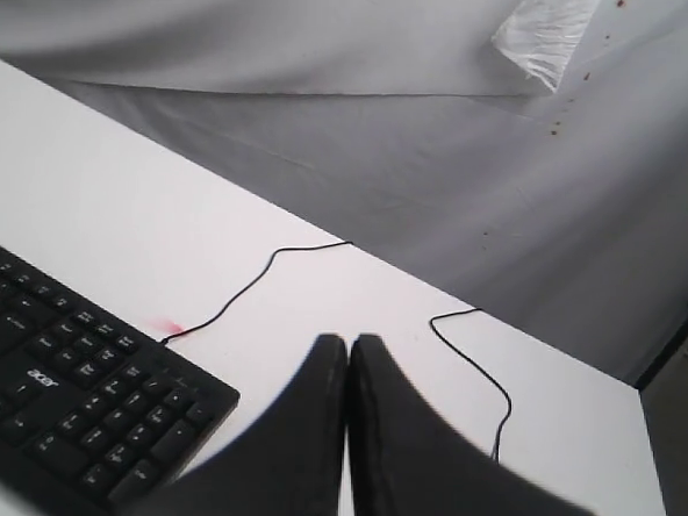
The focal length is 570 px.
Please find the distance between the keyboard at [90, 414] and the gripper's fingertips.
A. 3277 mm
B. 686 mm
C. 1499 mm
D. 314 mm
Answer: D
